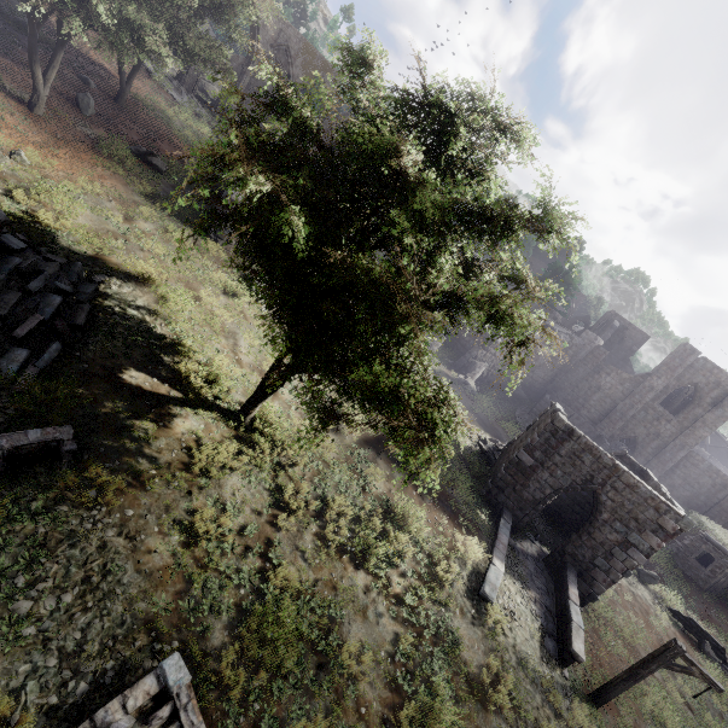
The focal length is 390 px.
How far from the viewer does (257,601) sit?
7985 millimetres

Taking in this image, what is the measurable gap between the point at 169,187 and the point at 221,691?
20.6 meters

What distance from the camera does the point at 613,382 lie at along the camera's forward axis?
32416 millimetres

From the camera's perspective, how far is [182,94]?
3080cm

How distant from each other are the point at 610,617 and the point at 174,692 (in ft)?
61.6

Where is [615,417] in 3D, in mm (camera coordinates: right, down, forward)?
(21239, 4509, 32198)

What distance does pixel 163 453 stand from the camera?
894cm

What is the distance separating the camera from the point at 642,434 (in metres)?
31.6

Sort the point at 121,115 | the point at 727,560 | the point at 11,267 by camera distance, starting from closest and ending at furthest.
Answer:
1. the point at 11,267
2. the point at 121,115
3. the point at 727,560

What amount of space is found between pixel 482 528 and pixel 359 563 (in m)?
6.06

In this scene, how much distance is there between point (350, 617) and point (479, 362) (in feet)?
75.8

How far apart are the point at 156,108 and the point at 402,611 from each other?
3127 cm

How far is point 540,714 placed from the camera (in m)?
9.56

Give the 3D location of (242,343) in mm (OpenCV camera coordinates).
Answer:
(-4531, -752, 14484)

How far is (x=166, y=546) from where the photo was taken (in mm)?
7531

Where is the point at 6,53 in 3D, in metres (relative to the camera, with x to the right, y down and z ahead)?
(-15.47, -13.42, 17.30)

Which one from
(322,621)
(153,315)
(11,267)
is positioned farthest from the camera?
(153,315)

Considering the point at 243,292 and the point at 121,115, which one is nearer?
the point at 243,292

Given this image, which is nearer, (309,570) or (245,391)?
(309,570)

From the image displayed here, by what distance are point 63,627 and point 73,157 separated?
17.1 m

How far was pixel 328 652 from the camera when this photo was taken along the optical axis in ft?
26.4

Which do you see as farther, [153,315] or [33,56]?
[33,56]

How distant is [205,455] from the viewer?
31.6ft
